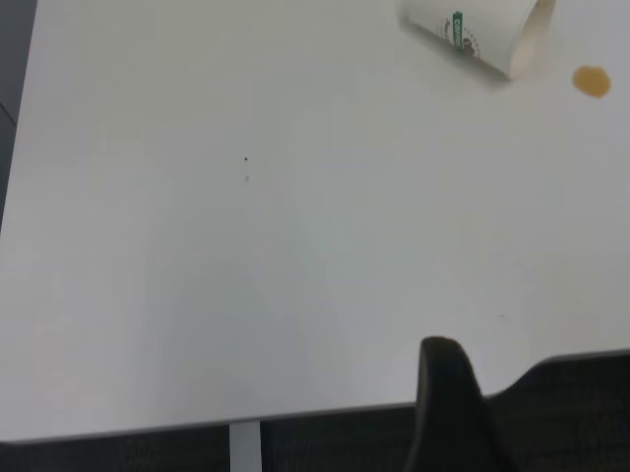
Is the width of the stain seen at (592, 81) above 7 cm?
no

So how far is the cup seen at (497, 31) from the stain seen at (592, 81)?
12.3 cm

